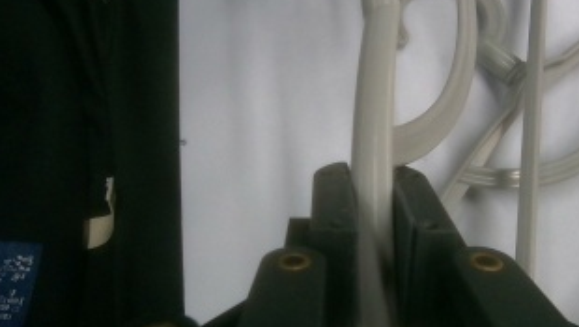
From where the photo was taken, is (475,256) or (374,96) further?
(374,96)

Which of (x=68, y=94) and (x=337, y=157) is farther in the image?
(x=68, y=94)

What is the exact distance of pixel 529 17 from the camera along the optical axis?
0.211 metres

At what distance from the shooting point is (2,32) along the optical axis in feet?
0.934

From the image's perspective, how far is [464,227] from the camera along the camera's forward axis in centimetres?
18.2

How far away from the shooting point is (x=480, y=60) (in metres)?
0.204

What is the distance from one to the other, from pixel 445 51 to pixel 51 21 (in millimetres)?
266

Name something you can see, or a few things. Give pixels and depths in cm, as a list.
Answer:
- dark cloth (53, 176): 26.7 cm

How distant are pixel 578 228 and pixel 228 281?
6.45 inches

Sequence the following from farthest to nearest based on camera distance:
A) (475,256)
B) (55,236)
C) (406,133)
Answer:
(55,236) → (406,133) → (475,256)

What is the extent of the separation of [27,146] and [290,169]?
17.4 centimetres

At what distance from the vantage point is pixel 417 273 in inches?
2.89

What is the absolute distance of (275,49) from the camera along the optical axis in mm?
220

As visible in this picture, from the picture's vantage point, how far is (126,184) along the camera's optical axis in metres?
0.276

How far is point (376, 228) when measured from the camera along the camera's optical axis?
8.9cm

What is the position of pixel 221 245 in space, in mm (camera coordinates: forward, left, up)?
(192, 31, -38)

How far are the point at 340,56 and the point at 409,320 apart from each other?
0.164m

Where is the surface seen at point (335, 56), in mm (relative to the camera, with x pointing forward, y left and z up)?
(215, -25, 57)
